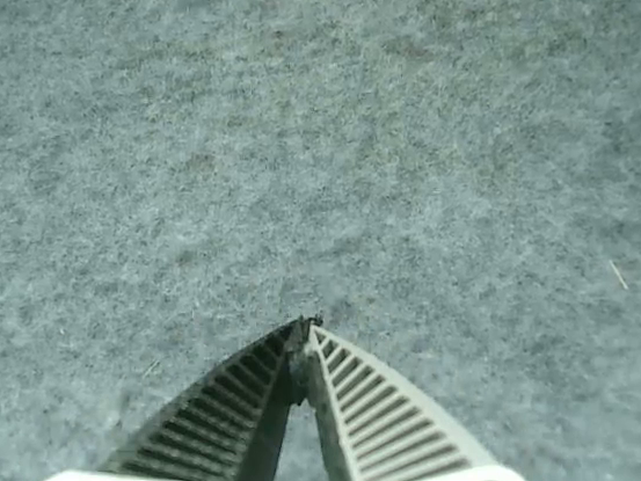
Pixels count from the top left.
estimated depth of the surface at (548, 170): 150 millimetres.
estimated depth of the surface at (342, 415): 96 millimetres.
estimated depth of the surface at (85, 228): 173 millimetres.
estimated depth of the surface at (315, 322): 136 millimetres.
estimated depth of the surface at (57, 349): 165 millimetres.
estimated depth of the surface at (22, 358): 167 millimetres.
